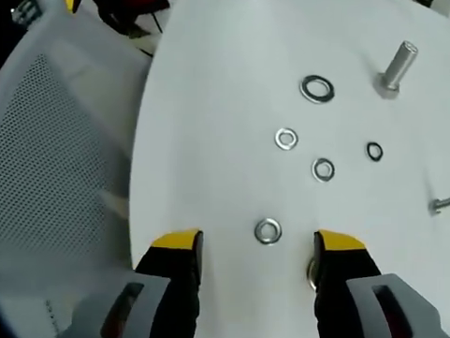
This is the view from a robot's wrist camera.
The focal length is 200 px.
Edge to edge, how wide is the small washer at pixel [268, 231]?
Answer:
0.019 m
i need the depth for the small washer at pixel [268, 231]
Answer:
0.130 m
